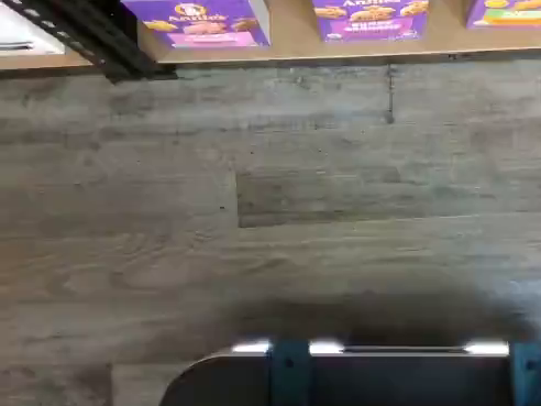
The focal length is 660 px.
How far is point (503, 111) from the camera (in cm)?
98.9
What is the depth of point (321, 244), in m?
0.993
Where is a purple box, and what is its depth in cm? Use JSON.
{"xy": [194, 13], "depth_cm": 77.2}
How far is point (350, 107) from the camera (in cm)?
99.4
